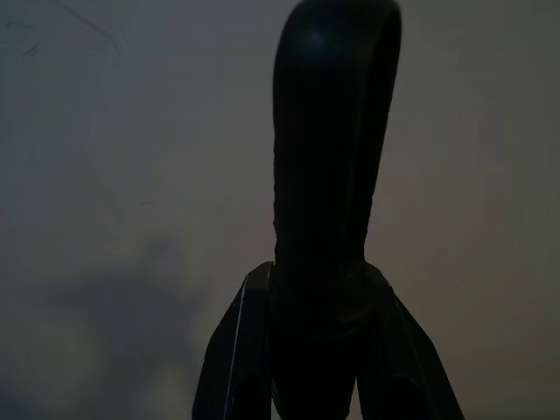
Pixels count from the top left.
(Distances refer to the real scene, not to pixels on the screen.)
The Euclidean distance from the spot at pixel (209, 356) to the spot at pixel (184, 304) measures 293 mm.
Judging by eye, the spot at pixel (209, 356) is 70 mm from the camera.
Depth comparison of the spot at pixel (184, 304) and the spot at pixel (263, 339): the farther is the spot at pixel (184, 304).
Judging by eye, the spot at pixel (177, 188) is 273 mm from the camera.
